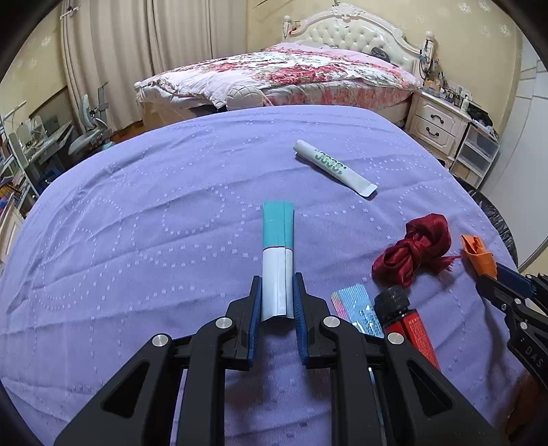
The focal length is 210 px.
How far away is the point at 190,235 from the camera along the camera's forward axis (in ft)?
0.50

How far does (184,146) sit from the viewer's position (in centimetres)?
24.3

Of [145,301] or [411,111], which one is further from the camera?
[411,111]

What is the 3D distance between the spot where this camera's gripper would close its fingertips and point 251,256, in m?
0.03

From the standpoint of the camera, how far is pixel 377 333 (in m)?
0.10

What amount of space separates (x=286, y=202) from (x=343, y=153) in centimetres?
11.6

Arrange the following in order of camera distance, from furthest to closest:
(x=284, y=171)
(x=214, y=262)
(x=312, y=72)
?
(x=312, y=72) → (x=284, y=171) → (x=214, y=262)

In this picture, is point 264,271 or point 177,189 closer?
point 264,271

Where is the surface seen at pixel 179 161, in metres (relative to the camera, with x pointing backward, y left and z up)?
(-0.219, 0.114, 0.081)

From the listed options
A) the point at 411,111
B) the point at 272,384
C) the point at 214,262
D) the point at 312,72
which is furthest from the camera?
the point at 411,111

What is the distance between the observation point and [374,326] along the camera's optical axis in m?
0.10

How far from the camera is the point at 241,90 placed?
0.41m

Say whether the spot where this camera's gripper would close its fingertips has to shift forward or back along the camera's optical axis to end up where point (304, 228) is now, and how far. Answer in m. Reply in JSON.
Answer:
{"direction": "forward", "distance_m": 0.024}

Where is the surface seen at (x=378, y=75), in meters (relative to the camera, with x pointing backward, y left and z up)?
(-0.849, -0.579, 0.884)

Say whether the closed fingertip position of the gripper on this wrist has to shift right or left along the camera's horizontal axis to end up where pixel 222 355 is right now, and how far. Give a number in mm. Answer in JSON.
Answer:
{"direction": "left", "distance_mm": 19}

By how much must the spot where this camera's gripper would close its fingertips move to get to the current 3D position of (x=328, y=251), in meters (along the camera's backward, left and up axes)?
(-0.011, -0.036, 0.020)

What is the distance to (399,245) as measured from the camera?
0.12 meters

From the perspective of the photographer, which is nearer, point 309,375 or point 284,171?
point 309,375

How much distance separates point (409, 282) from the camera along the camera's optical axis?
11.4cm

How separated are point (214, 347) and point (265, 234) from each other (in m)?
0.09

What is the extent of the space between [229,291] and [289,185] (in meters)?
0.11

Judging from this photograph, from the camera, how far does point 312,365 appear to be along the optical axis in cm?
6.5

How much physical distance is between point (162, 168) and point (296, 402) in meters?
0.25

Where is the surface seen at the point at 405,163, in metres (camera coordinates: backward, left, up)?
(-0.214, -0.158, 0.082)

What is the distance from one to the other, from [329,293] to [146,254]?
0.447 feet

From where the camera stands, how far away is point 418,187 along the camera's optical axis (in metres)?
0.19

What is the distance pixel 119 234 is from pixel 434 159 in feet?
1.30
